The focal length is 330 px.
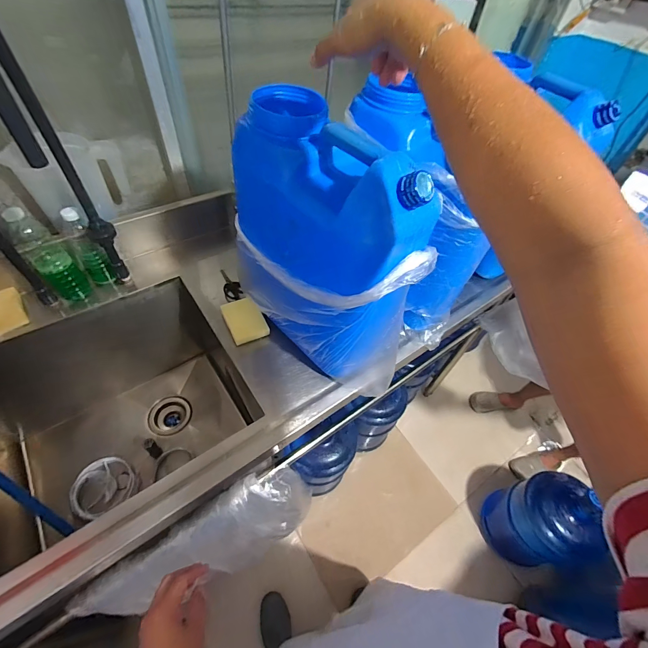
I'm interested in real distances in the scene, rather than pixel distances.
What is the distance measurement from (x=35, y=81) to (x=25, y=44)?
5.8 cm

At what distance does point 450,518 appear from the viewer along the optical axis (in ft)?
4.475

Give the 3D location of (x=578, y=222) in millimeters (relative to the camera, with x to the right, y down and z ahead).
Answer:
(156, -62, 202)

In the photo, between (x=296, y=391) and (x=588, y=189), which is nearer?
(x=588, y=189)

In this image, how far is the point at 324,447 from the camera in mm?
1094

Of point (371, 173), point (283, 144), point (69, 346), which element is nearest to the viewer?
point (371, 173)

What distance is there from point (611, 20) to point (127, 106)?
1688mm

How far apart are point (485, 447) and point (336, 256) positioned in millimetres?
1480

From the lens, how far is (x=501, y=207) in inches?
9.27

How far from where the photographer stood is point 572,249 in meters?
0.208

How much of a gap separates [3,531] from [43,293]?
21.60 inches

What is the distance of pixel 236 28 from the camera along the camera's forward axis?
886 mm

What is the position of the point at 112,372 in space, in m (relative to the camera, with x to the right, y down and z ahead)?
(-0.659, 0.150, 1.031)

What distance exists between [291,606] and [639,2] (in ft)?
7.891

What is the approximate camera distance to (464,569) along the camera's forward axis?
1.292 m

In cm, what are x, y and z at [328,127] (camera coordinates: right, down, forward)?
(0.6, -25.9, 43.4)

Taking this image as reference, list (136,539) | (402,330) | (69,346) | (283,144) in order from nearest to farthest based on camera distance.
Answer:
(283,144), (136,539), (402,330), (69,346)

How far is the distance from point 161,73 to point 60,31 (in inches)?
6.61

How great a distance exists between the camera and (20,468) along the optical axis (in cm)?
85.0

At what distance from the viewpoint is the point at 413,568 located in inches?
50.26

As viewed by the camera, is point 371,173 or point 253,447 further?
point 253,447

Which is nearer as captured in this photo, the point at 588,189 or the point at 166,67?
the point at 588,189

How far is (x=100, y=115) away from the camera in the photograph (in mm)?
728
